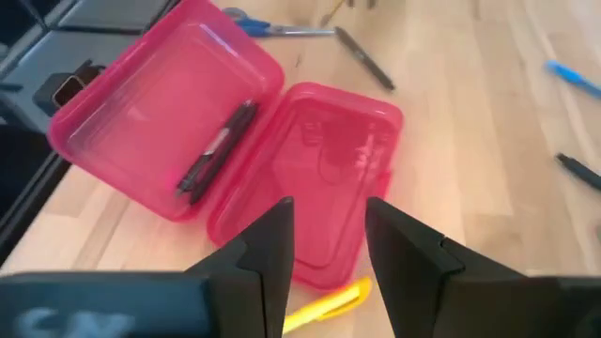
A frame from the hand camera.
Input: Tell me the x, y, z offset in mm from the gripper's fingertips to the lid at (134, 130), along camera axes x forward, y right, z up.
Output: [176, -167, 56]
